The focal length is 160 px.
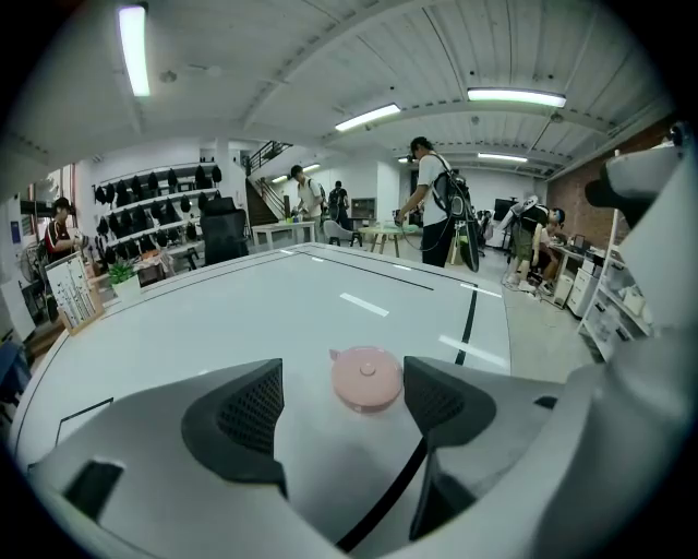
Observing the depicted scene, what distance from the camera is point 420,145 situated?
116.2 centimetres

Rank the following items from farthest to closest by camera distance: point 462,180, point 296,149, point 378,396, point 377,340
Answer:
point 296,149 > point 462,180 > point 377,340 > point 378,396

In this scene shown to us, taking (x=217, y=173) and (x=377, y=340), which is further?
(x=217, y=173)

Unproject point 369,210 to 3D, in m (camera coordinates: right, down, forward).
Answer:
(0.673, -2.081, 4.673)

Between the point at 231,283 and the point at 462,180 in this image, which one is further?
the point at 462,180

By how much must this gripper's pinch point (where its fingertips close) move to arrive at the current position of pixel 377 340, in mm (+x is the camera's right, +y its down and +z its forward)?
(23, 6, 45)

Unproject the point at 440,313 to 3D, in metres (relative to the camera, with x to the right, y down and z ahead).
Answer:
(0.117, 0.043, 0.188)

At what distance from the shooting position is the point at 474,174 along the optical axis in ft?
13.18

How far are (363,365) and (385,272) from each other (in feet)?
0.81

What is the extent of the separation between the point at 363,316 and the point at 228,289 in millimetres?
242

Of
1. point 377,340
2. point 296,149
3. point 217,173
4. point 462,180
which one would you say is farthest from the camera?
point 296,149

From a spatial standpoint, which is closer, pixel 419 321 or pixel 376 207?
pixel 419 321

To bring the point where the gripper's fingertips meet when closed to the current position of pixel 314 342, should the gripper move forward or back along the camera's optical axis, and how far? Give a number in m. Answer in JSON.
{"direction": "forward", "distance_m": 0.044}

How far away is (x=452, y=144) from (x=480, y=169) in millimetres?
1598

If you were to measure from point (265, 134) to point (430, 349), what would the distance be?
4.33 meters

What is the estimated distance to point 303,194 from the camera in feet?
8.19

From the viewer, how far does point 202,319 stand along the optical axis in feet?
0.58

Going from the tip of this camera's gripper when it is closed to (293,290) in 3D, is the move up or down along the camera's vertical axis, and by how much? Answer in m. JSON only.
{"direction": "up", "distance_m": 0.035}

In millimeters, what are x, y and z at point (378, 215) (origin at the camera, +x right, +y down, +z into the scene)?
(959, -1903, 4645)

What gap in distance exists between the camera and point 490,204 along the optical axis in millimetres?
4067

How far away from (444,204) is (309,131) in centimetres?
383.7

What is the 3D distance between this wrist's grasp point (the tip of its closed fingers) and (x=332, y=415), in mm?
44

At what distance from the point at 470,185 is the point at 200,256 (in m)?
7.23

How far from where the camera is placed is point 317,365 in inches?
5.07

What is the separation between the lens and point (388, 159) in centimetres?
422.9

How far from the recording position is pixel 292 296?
0.24 meters

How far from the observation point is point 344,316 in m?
0.19
